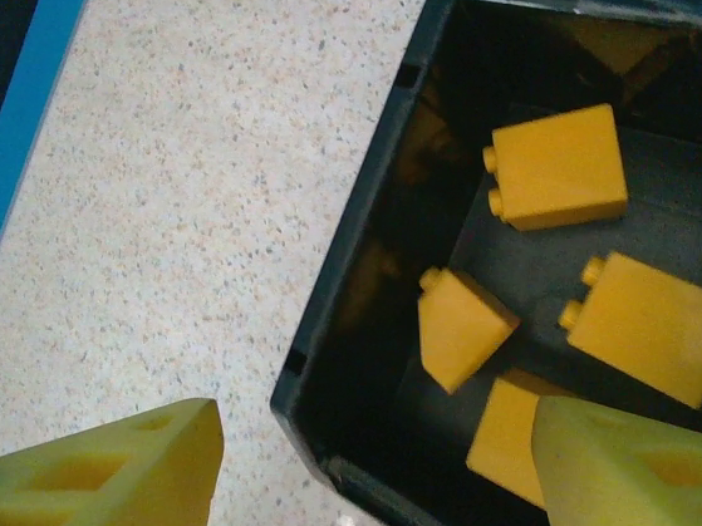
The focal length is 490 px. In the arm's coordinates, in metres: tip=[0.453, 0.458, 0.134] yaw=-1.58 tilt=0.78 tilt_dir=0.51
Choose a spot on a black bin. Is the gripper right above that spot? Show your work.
Black bin: at (373, 185)
Going straight down, the gripper lands at: (501, 377)
Offset right in the image: about -0.017 m
Offset up in the image: about 0.058 m
Image right, in the arm's axes = (cos(yaw), sin(yaw)) = (cos(-1.58), sin(-1.58)) = (-0.009, -1.000)
Image up, in the arm's axes = (-sin(yaw), cos(yaw)) = (1.000, -0.009)
Move = offset right * image right + offset up * image up = -0.017 * (-0.009, -1.000) + 0.058 * (1.000, -0.009) = (0.058, 0.016) m
Goal = tip + move = (0.453, 0.458) + (0.058, 0.016) = (0.511, 0.474) m
Length of the move = sqrt(0.058^2 + 0.016^2) = 0.060 m
Lined up (within 0.02 m)? 0.060 >= 0.02, so no
